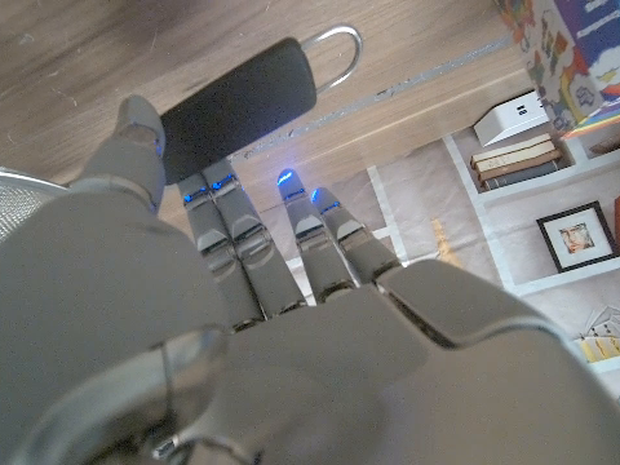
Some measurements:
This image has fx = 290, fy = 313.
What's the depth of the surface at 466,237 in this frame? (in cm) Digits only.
57.0

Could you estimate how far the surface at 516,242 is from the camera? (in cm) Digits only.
56.4

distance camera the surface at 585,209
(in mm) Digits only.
574

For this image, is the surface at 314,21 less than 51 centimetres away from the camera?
yep

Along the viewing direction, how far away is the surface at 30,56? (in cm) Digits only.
14.9

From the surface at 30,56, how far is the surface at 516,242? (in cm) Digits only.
68.0

